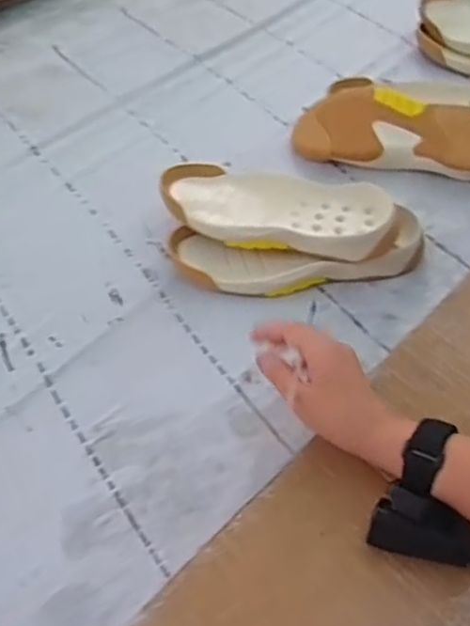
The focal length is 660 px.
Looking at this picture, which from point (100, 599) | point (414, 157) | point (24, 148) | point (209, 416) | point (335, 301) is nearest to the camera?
point (100, 599)

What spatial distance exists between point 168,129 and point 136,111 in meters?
0.06

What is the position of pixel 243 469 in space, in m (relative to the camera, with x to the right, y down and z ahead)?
(0.009, 0.128, 0.548)

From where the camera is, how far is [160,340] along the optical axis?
2.118 ft

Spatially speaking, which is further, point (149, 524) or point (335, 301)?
point (335, 301)

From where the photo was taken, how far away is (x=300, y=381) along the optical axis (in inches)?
19.69

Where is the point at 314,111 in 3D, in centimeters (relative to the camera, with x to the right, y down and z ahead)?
(9.5, -23.8, 77.0)

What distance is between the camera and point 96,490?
56.7 cm

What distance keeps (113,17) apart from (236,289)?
595 mm

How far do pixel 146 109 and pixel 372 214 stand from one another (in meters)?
0.38

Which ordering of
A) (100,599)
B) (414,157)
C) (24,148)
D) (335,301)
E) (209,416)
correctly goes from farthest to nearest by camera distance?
(24,148) → (414,157) → (335,301) → (209,416) → (100,599)

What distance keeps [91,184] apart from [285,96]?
27.1cm

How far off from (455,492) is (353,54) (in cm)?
69.6

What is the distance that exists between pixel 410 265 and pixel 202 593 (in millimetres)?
368

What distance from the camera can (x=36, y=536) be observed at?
55.2 cm

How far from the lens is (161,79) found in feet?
2.98

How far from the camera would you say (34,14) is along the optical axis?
41.68 inches

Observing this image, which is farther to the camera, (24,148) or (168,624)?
(24,148)

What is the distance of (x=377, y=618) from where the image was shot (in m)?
0.44

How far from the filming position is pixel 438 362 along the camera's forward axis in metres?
0.55

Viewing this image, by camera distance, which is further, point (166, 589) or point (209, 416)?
point (209, 416)

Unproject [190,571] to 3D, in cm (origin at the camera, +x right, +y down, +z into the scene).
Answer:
(-2.9, 18.1, 47.5)

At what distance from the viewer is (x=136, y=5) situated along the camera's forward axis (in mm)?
1047
